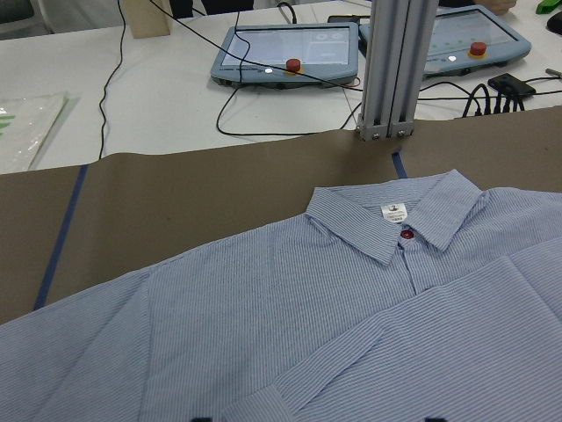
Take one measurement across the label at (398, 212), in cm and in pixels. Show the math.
Actual size: about 2.7 cm
Edge pixels: (383, 214), (407, 212)
Size in the image = sqrt((407 - 383)^2 + (214 - 212)^2) = 24 px
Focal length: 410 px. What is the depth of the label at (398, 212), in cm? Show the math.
Distance from the camera = focal length * actual size / size in the image = 410 * 2.7 / 24 = 46.1 cm
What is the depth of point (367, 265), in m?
0.40
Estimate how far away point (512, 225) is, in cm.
42.0
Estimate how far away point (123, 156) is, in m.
0.53
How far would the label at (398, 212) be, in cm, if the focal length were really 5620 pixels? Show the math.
Distance from the camera = focal length * actual size / size in the image = 5620 * 2.7 / 24 = 632.3 cm
